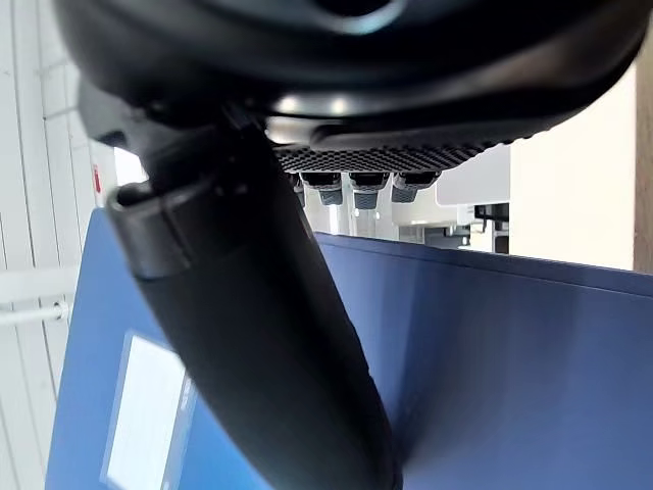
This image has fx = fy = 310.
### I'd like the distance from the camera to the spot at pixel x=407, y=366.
about 4.8 in

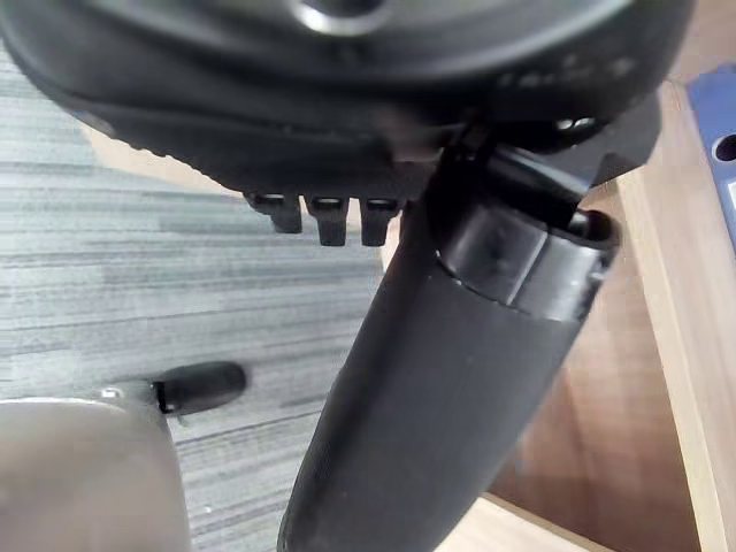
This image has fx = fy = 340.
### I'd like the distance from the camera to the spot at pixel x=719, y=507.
about 9.4 in

